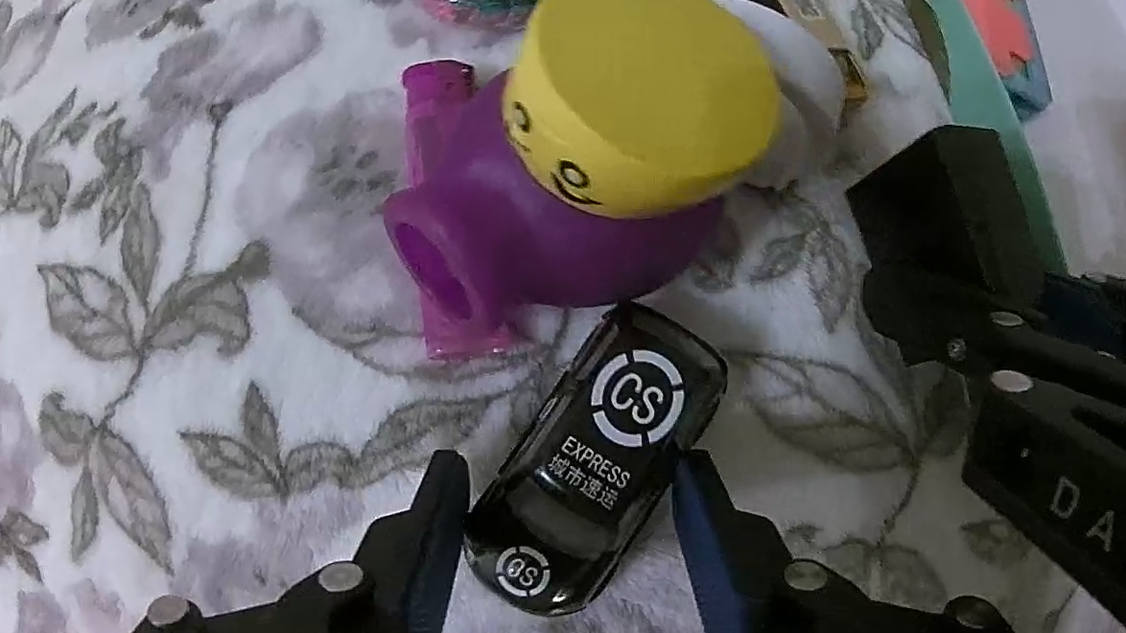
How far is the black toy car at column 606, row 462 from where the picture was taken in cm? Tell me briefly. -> 10.6 centimeters from the camera.
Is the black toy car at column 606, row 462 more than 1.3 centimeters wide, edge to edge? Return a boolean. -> true
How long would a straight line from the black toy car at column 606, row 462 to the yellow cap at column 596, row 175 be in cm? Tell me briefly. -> It comes to 5.2 centimeters.
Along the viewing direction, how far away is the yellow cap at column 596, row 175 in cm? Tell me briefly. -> Around 8.5 centimeters.
